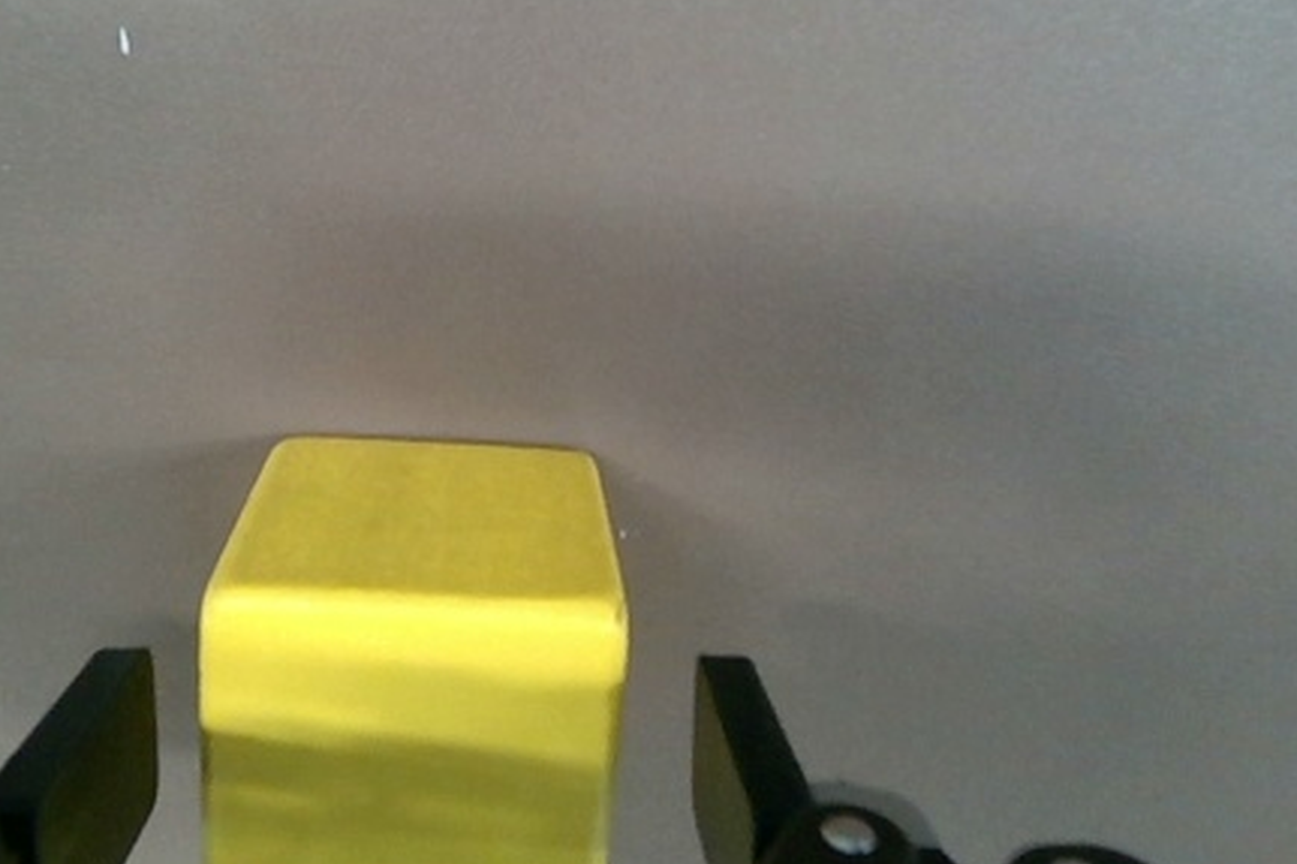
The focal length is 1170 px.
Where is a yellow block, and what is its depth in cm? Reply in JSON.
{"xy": [413, 609], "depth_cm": 13.6}
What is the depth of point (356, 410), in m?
0.180
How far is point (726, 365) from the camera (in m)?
0.179
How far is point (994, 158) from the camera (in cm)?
17.2
